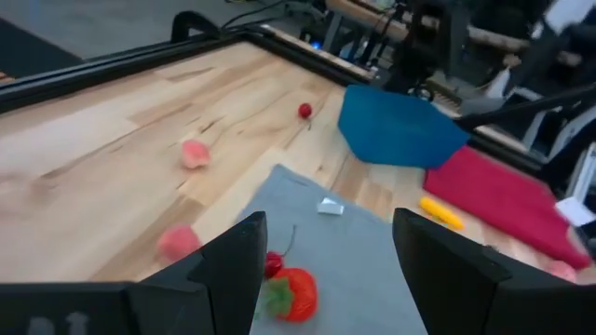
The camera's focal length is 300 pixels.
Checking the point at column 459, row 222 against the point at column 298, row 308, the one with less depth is the point at column 298, row 308.
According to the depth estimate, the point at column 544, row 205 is 52.2 centimeters from the camera.
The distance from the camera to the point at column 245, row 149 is 38.4 centimeters.
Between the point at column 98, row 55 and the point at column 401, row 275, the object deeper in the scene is the point at column 98, row 55.
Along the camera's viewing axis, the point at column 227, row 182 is 32.8 centimeters out.
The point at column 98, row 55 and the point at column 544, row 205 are 254.0 centimeters apart.
